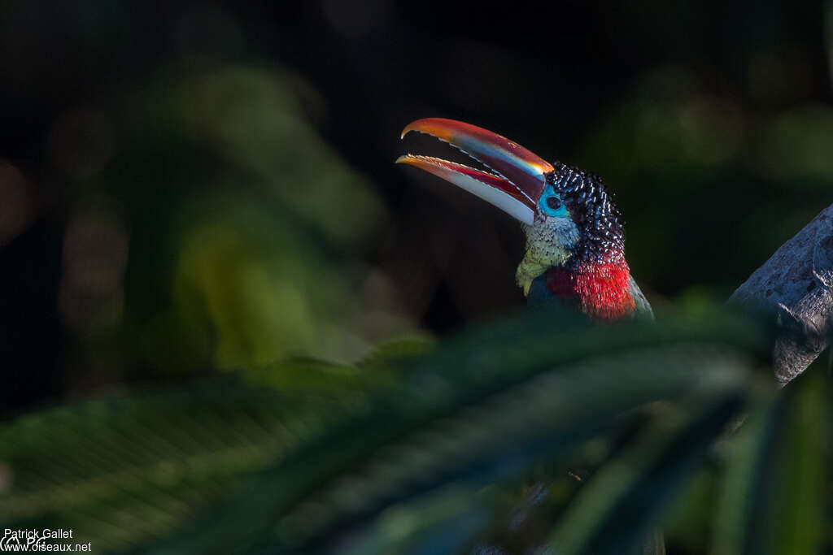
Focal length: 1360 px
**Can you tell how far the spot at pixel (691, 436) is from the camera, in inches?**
The spot at pixel (691, 436) sits about 17.0 inches away.

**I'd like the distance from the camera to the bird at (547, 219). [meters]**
Maybe 0.901 meters.

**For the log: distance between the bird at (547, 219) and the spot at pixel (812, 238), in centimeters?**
Just about 29.2 centimeters.

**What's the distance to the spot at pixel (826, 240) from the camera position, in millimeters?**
619 millimeters from the camera.

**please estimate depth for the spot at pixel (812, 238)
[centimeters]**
62.7 centimeters from the camera.

